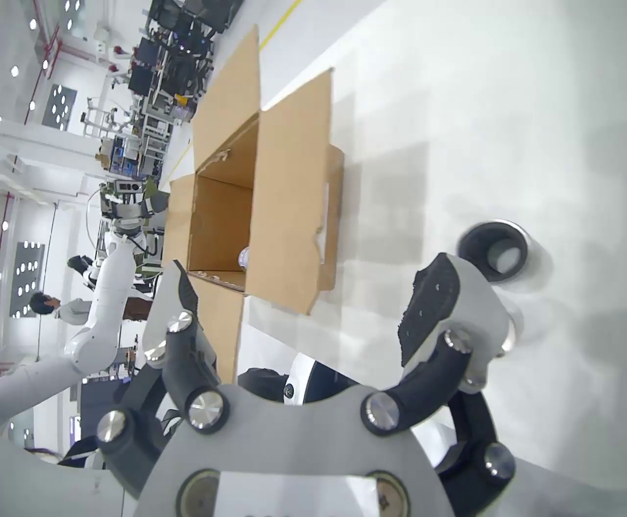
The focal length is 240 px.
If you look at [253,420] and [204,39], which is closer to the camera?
[253,420]

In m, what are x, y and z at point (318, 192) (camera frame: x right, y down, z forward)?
(0.007, -0.053, 0.209)

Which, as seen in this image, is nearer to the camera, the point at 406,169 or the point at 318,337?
the point at 406,169

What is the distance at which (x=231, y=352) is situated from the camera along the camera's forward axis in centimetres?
28.9

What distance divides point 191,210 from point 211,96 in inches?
9.43

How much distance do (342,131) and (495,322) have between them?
0.406 meters

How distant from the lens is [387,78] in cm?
33.9

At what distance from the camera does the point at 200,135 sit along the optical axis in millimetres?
486

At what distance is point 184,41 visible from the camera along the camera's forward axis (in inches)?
149.24

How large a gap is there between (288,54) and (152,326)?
2.691 m

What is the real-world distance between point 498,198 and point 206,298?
1.369 feet

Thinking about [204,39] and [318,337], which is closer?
[318,337]

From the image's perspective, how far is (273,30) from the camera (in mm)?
2355

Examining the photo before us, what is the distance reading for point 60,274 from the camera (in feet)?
14.345

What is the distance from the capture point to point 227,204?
0.571 m

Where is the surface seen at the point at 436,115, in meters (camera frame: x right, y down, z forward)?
(0.157, -0.168, 0.279)

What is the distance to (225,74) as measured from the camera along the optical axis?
369mm

